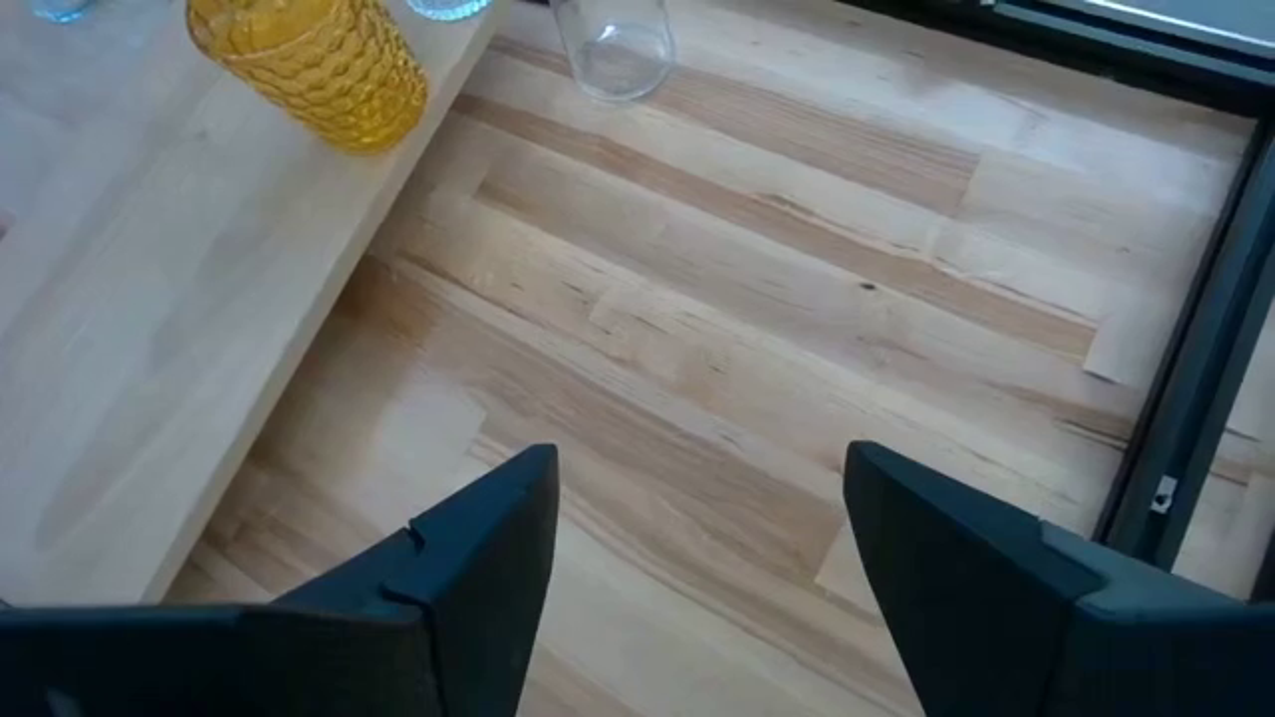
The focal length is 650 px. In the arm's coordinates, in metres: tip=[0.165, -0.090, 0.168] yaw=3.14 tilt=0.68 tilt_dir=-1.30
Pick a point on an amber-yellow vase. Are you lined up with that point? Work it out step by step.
Amber-yellow vase: at (315, 50)
Where the gripper would land if lowered straight down: (764, 522)
Offset right in the picture ≈ -0.160 m
Offset up in the picture ≈ 0.176 m
Picture right, in the arm's axes = (cos(yaw), sin(yaw)) = (cos(3.14), sin(3.14)) = (-1.000, 0.002)
Picture up, in the arm's axes = (-sin(yaw), cos(yaw)) = (-0.002, -1.000)
Move = offset right × picture right + offset up × picture up = -0.160 × (-1.000, 0.002) + 0.176 × (-0.002, -1.000) = (0.160, -0.176) m
Target = tip + move = (0.165, -0.090) + (0.160, -0.176) = (0.325, -0.266) m
Length of the move = √(0.160² + (-0.176)²) = 0.238 m
Lined up (within 0.02 m)? 0.238 ≥ 0.02, so no
